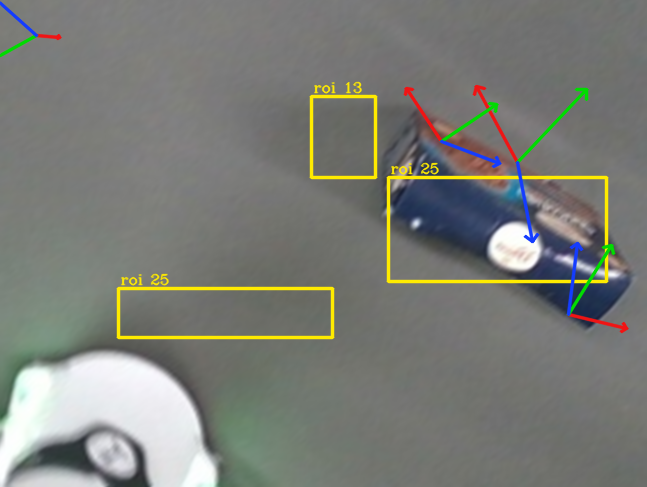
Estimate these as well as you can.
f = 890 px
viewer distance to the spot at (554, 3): 52.1 cm
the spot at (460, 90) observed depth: 54.1 cm
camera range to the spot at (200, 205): 57.1 cm
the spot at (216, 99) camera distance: 55.4 cm
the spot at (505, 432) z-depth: 60.2 cm
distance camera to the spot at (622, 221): 56.2 cm
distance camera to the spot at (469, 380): 59.4 cm
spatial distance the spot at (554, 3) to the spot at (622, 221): 14.2 cm
